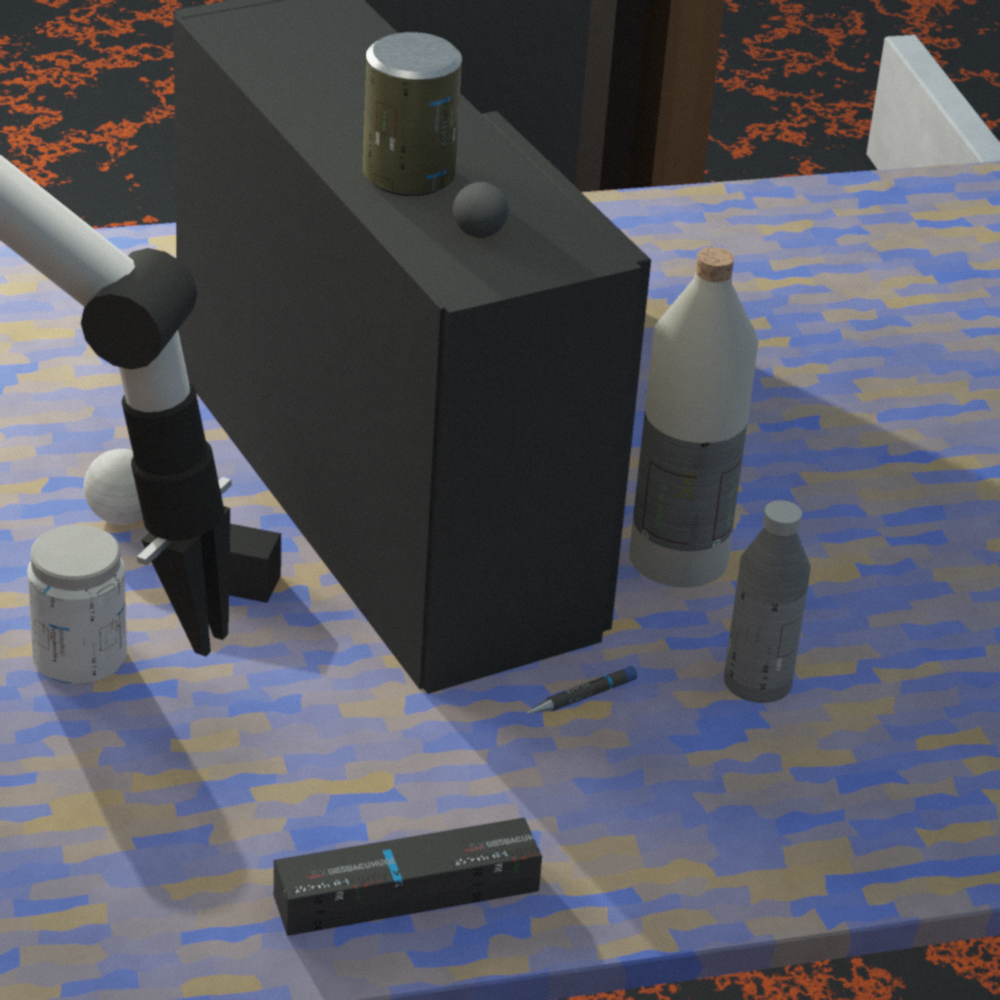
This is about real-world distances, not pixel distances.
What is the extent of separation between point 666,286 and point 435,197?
65.8 cm

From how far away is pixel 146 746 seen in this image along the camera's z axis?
218.8cm

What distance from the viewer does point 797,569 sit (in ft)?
7.234

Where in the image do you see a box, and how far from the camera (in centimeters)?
[406, 876], 203.3 centimeters

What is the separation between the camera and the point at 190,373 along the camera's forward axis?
259.0 centimetres

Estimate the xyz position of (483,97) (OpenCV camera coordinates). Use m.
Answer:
(-0.016, -0.383, 2.613)

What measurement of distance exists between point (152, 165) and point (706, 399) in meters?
2.513

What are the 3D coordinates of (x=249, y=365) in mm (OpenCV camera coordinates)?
(-223, -120, 2440)

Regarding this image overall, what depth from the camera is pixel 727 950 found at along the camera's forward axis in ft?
6.716

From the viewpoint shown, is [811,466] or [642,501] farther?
[811,466]

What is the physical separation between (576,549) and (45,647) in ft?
1.439

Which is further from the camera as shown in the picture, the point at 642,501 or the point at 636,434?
the point at 636,434

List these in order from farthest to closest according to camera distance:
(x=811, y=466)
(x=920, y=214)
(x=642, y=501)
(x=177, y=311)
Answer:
(x=920, y=214), (x=811, y=466), (x=642, y=501), (x=177, y=311)

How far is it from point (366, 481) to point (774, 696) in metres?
0.382

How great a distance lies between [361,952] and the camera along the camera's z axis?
2.020 metres

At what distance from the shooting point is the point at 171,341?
1861 mm

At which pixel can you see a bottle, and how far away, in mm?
(768, 608), 2216 mm

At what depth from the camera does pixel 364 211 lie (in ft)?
7.053

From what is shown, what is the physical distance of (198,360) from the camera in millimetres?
2561
